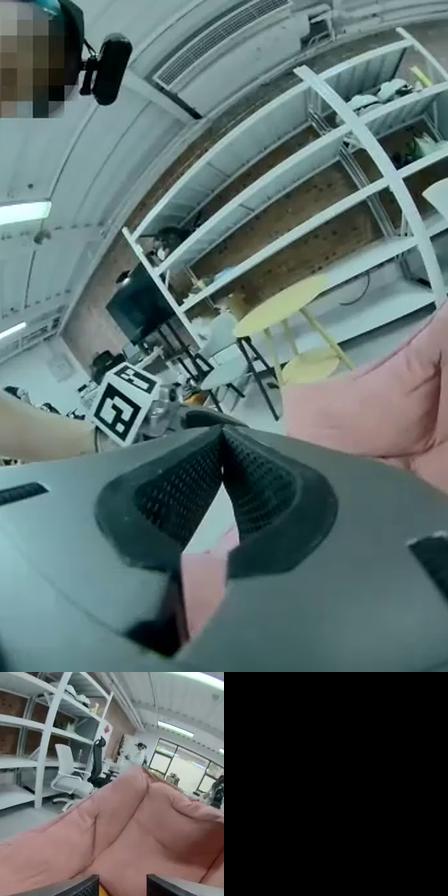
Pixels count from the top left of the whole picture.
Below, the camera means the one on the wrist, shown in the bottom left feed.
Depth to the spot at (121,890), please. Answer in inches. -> I'd estimate 11.9in.
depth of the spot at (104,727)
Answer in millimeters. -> Roughly 2353mm from the viewpoint.
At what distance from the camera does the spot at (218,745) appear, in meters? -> 3.400m.
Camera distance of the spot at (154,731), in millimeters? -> About 5236mm.
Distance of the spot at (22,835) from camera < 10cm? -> No.
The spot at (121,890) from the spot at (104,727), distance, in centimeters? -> roughly 253.0cm
